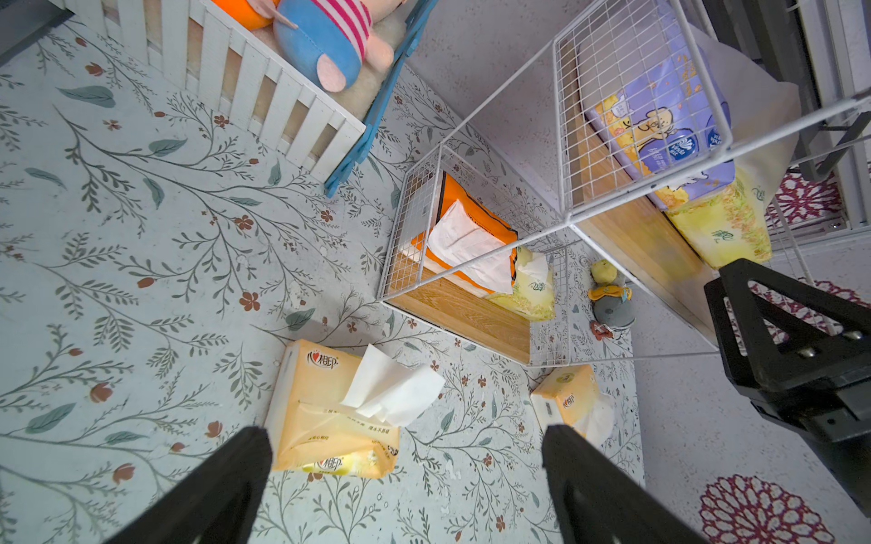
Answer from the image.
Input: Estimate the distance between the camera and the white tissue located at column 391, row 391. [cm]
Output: 26.3
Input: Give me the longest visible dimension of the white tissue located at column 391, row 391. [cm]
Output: 7.0
